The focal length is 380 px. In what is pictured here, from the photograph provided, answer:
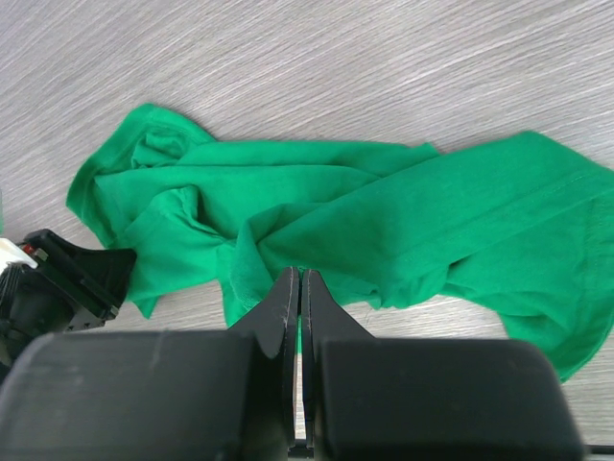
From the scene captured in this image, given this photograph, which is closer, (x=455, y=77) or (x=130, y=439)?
(x=130, y=439)

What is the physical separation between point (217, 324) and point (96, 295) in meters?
0.117

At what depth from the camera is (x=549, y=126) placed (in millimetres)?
243

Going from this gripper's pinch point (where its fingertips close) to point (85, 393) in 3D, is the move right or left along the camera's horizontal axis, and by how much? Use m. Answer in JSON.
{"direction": "left", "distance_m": 0.016}

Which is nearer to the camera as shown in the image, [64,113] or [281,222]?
[281,222]

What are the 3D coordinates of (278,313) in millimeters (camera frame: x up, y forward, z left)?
(-21, 94, 7)

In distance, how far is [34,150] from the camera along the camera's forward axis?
0.464 meters

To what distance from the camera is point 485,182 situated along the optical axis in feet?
0.830

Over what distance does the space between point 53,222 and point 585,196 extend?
1.807 ft

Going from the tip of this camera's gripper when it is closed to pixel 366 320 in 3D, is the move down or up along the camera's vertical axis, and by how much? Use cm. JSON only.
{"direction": "down", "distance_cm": 5.8}

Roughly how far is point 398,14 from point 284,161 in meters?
0.138

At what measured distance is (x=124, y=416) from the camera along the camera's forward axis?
0.030 meters

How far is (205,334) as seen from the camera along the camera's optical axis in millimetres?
35

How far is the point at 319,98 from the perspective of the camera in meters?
0.303

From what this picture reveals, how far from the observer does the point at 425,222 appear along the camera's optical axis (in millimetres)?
267

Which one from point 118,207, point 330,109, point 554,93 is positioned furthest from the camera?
point 118,207

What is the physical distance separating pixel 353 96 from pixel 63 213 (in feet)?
1.268

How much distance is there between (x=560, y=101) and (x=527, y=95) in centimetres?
2.0

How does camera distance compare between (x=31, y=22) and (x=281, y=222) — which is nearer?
(x=281, y=222)

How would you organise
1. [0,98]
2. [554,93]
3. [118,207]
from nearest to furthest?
1. [554,93]
2. [118,207]
3. [0,98]

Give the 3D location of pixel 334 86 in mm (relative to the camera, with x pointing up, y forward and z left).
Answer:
(113, 297, -20)

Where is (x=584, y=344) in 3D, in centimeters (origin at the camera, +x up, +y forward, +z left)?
(-7.5, 24.6, -18.3)

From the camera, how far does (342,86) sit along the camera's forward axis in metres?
0.294

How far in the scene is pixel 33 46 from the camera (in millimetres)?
434

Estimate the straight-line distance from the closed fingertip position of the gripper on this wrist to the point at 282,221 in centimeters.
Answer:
15.7

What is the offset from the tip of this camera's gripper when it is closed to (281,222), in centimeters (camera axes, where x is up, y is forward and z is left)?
(2.4, 15.4, 1.9)

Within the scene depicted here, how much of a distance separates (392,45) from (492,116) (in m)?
0.088
